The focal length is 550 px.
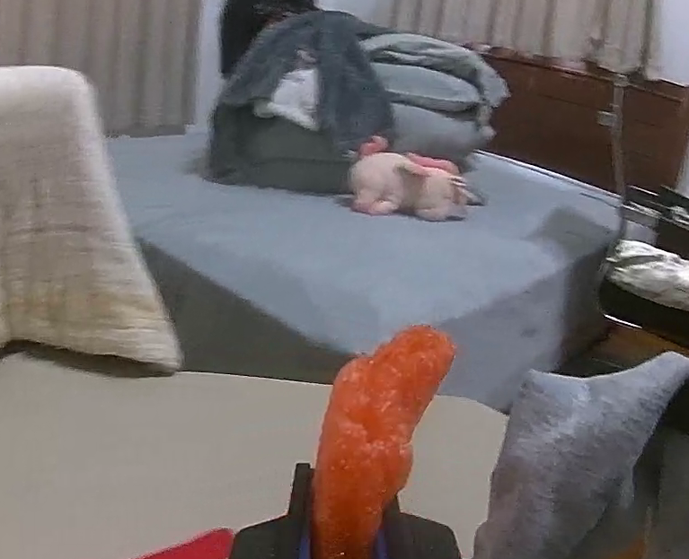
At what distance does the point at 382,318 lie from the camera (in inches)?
31.32

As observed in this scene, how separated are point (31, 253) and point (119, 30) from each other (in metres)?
2.24

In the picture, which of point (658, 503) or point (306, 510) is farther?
point (658, 503)

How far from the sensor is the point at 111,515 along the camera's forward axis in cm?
34.6

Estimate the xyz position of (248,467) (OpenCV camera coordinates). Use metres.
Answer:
(-0.077, 0.149, 0.419)

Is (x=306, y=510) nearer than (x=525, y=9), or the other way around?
(x=306, y=510)

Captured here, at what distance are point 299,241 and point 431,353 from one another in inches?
37.61

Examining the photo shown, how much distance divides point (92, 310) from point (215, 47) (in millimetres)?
2614

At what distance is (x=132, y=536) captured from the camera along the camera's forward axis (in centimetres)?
33.3

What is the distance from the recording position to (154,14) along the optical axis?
92.33 inches

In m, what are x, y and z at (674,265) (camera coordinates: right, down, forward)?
(0.822, -0.055, 1.203)

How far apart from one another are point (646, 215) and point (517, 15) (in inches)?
70.09

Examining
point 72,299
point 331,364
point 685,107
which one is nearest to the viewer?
point 72,299

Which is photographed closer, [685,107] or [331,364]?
[331,364]

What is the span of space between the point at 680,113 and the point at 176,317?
2.20 meters

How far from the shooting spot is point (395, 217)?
1.34 meters

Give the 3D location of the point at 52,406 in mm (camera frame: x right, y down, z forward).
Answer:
(-270, 112, 447)

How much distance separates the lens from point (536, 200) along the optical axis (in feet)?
5.80

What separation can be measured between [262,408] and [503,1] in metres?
2.62

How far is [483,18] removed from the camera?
2526mm

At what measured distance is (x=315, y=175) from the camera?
1518 millimetres

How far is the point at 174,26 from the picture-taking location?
2.45 m

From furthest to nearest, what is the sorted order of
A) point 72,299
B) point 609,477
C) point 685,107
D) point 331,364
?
1. point 685,107
2. point 331,364
3. point 72,299
4. point 609,477
